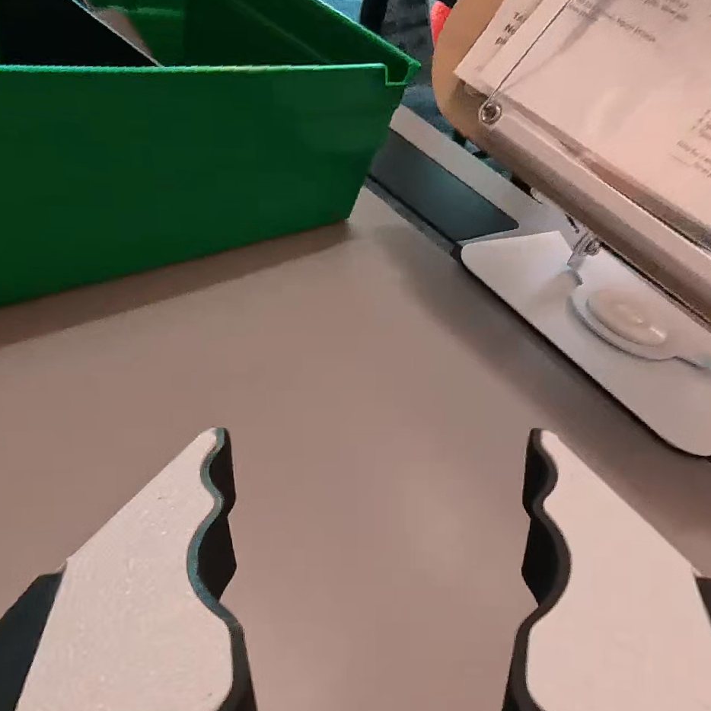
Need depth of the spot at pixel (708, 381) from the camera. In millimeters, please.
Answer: Approximately 427 mm.
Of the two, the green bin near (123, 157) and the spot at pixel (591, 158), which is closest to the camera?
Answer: The green bin near (123, 157).
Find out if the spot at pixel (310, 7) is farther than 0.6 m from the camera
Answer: nope
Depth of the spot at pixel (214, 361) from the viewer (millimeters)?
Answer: It's roughly 306 mm from the lens.
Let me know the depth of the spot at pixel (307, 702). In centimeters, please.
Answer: It's 18 cm away.
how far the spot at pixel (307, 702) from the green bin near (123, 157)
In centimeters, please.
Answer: They're about 23 cm apart.
